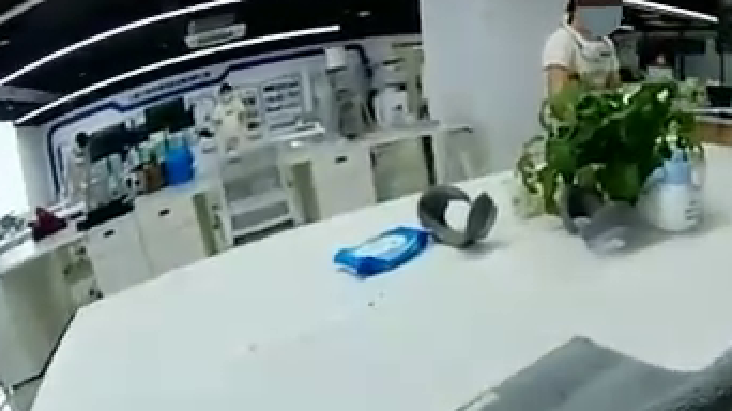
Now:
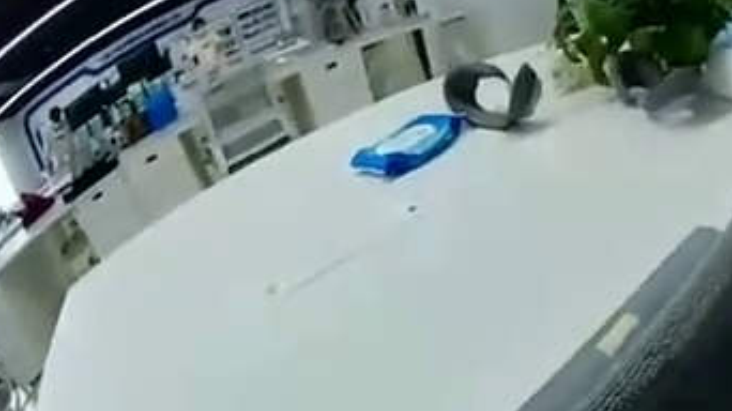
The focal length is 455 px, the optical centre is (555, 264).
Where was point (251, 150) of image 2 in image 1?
[256, 226]
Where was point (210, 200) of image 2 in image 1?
[209, 268]
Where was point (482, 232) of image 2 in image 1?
[418, 329]
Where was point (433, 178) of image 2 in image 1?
[395, 282]
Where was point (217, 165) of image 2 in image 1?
[223, 233]
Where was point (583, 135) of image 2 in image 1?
[525, 258]
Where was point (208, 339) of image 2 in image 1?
[197, 374]
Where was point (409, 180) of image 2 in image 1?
[377, 281]
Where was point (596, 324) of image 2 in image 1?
[477, 405]
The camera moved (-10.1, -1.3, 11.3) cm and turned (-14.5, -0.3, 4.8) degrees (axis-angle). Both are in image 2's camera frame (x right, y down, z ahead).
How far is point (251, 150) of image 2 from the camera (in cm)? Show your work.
Same point in image 1: (256, 226)
Lens distortion: too large to triangulate
Depth ≈ 210.4 cm
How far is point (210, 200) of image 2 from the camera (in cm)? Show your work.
Same point in image 1: (209, 268)
Lens distortion: too large to triangulate
Depth ≈ 72.1 cm
